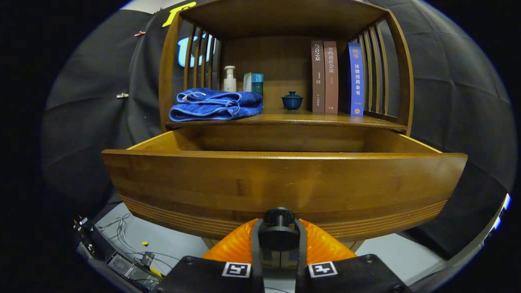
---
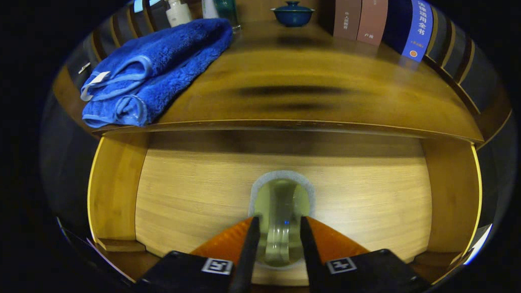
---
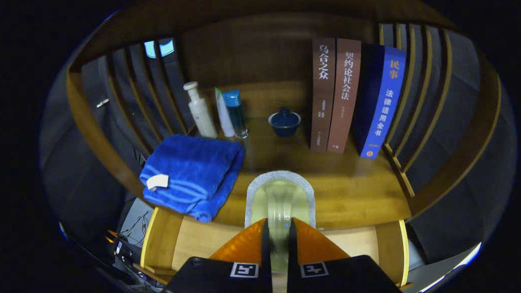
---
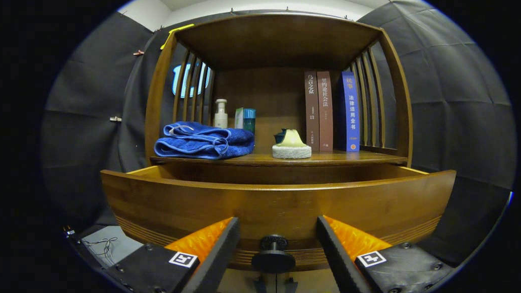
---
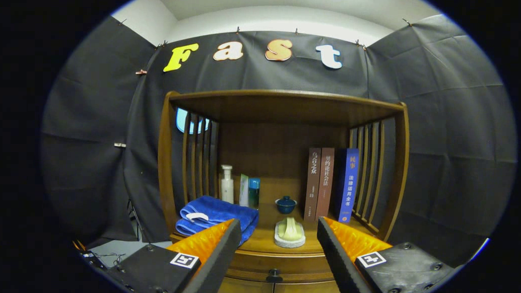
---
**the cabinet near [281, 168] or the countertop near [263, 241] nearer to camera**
The countertop

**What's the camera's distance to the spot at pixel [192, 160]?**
47.2 cm

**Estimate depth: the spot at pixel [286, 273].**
27.9 cm

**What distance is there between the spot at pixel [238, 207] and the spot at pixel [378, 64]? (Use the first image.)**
51.8 cm

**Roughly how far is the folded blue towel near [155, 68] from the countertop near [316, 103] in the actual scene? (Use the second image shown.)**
12.9 cm

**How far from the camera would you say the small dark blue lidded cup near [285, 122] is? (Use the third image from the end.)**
37.0 cm

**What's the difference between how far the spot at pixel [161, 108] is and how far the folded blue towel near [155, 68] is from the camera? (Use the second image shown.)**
2.1 cm

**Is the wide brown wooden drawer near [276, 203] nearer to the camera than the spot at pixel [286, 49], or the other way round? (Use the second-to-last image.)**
The wide brown wooden drawer near [276, 203]

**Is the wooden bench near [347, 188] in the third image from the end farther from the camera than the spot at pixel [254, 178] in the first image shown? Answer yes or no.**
Yes

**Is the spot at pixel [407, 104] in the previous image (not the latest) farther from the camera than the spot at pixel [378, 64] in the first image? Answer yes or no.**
No

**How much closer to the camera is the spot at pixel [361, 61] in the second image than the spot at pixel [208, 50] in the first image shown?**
35.3 cm

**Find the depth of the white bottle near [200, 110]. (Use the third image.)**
37.5 cm

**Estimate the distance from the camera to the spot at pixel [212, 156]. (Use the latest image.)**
66.0 cm

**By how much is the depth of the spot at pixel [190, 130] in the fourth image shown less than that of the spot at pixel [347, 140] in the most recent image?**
25.8 cm

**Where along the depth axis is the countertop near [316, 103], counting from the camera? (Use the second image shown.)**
11.0 cm

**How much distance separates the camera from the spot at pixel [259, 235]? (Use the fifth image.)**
37.9 cm

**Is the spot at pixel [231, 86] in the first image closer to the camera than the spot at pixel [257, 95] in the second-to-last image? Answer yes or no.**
Yes

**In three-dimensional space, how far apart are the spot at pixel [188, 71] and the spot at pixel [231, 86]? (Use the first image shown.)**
16.4 cm

